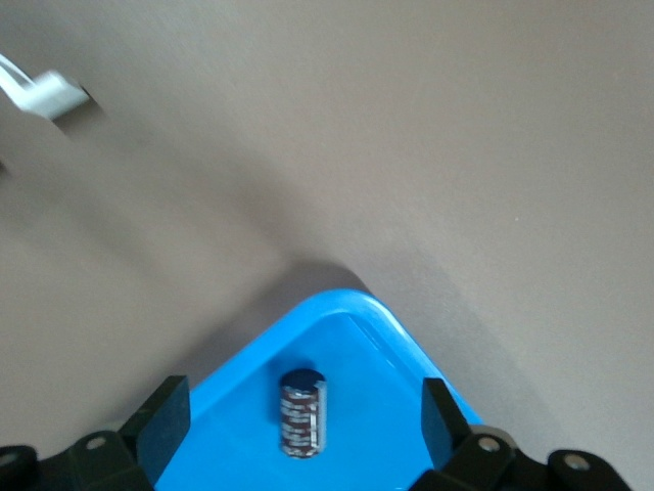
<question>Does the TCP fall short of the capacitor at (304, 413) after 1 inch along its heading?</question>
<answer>Yes.</answer>
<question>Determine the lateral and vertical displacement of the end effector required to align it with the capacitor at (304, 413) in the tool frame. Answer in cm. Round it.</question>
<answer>Shift 1 centimetre to the left and 4 centimetres down.</answer>
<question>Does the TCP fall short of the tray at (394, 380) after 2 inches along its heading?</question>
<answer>Yes.</answer>
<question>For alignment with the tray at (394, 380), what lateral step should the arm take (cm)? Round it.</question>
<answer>I'd say 5 centimetres to the right.</answer>
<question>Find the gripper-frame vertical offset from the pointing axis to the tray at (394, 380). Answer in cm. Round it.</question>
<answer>In the tool frame, the vertical correction needed to align with the tray at (394, 380) is 4 centimetres down.</answer>
